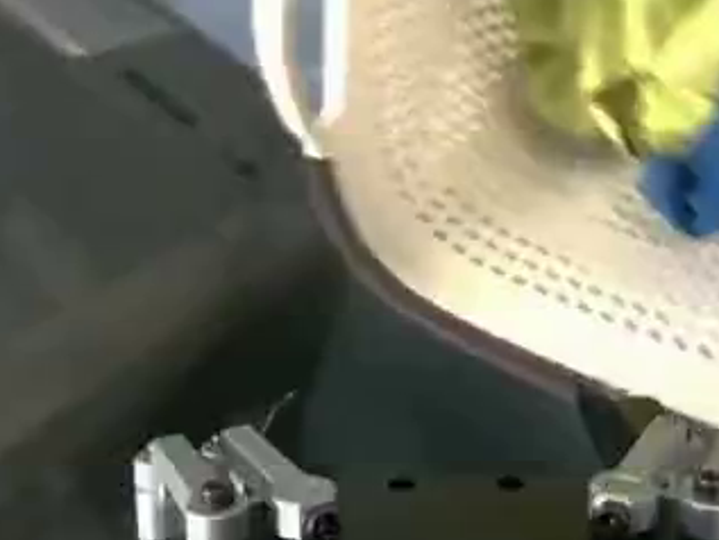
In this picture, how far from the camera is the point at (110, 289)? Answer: 45.4 cm.
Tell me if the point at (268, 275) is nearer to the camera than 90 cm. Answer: Yes.
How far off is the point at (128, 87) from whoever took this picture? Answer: 58.9 cm.
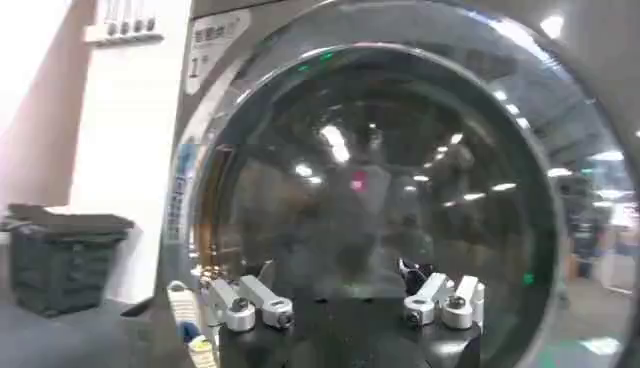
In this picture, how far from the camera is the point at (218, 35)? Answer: 50.2 cm.
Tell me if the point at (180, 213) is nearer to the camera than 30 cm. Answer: No.
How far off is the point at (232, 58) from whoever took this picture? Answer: 48.8 cm.
